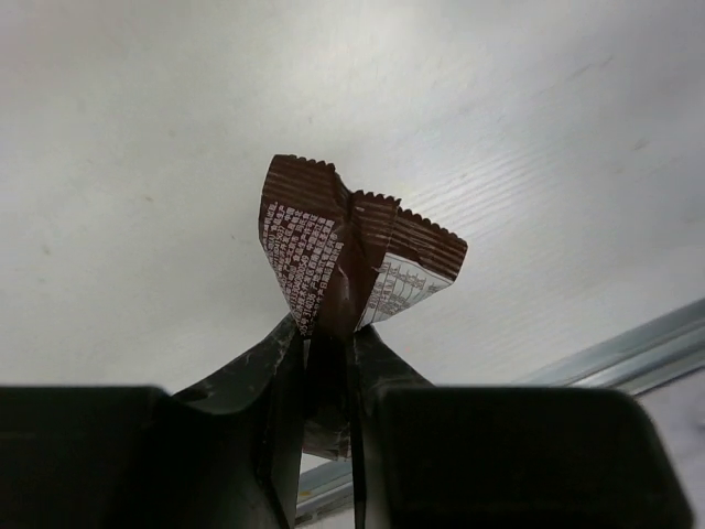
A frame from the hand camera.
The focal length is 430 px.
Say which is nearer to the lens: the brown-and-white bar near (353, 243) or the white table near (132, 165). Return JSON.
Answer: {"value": "brown-and-white bar"}
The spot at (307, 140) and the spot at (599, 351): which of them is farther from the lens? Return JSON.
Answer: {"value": "spot at (599, 351)"}
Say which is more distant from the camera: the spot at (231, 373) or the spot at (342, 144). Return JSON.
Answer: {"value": "spot at (342, 144)"}
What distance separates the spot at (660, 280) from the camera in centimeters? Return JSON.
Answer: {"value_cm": 25.3}
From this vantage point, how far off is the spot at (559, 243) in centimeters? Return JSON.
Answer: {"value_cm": 24.5}
